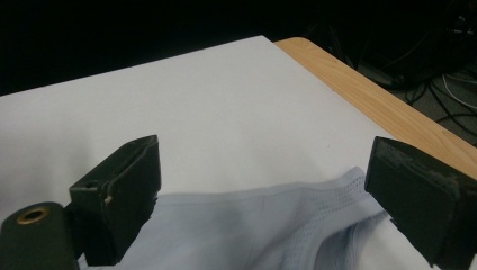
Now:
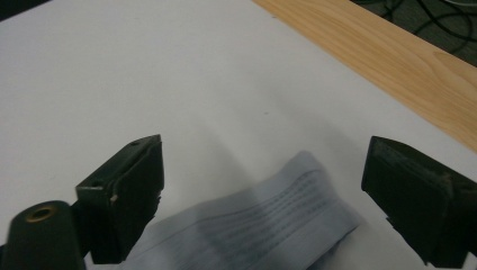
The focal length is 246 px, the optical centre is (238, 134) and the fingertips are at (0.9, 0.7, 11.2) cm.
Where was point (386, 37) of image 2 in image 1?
[409, 117]
